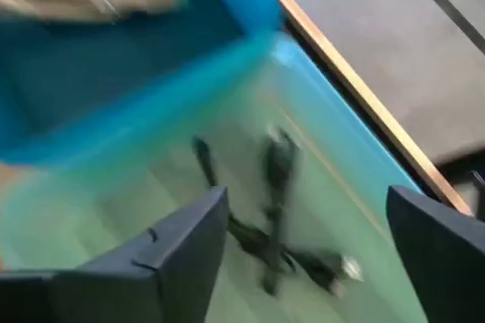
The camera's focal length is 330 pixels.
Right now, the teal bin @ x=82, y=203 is 18.6 cm from the gripper tips.
